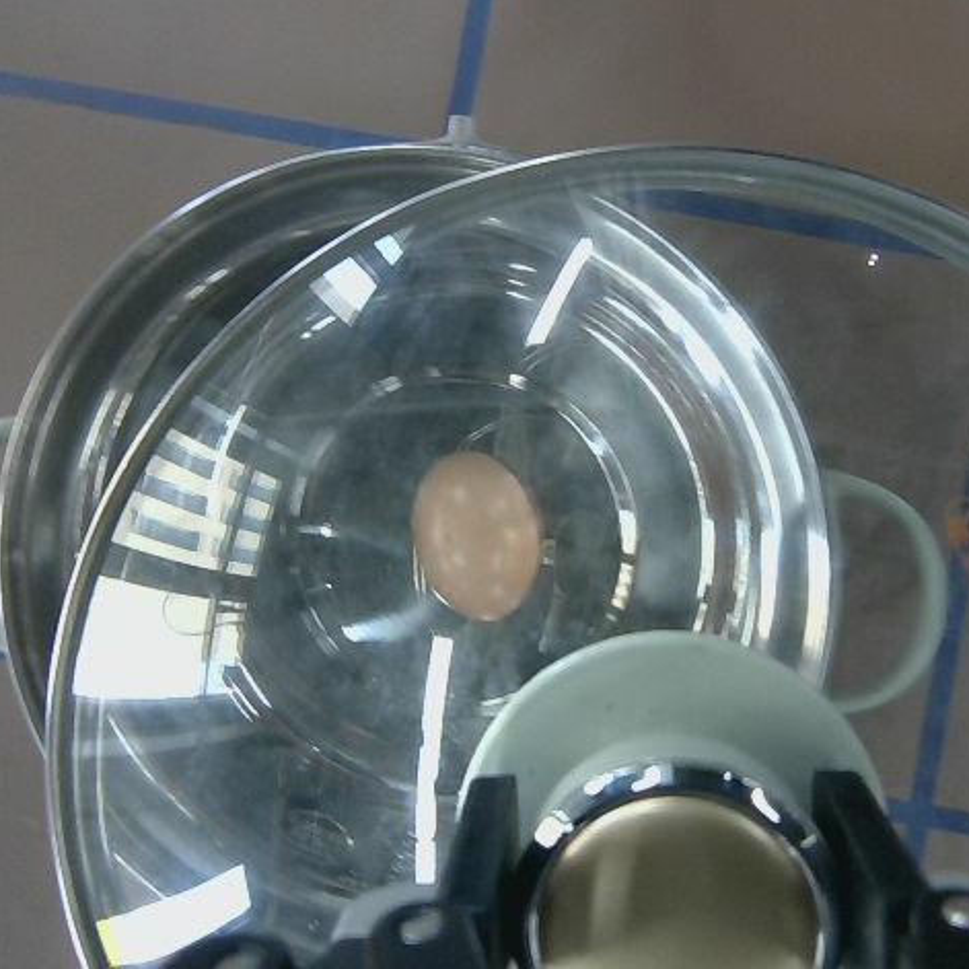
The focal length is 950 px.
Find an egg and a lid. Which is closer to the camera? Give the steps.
Egg: pixel (474, 515), depth ≈ 28.4 cm
Lid: pixel (548, 332), depth ≈ 25.2 cm
Comparison: 25.2 < 28.4
Answer: lid
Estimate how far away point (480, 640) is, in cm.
29.0
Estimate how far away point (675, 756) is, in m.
0.14
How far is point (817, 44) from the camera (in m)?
0.40
